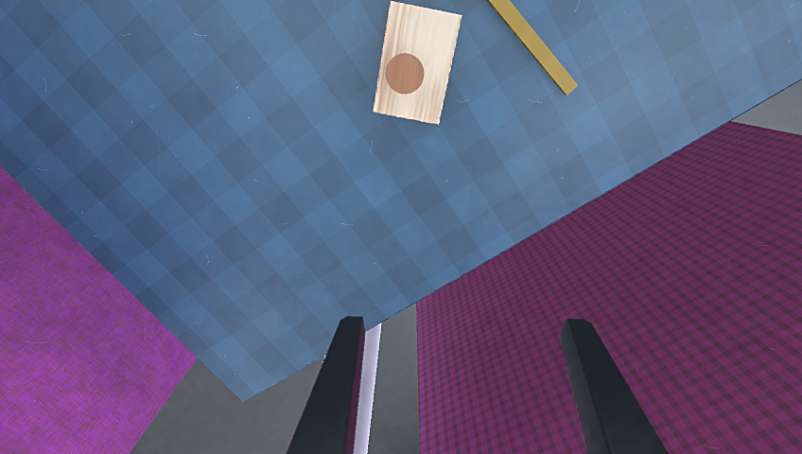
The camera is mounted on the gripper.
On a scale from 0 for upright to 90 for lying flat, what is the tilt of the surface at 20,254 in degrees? 0 deg
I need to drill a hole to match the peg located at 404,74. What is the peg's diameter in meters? 0.021 meters
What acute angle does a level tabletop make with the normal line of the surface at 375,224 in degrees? 90 deg
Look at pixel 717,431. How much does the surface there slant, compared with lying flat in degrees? 90 deg
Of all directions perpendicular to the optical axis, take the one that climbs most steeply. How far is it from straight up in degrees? 69 deg
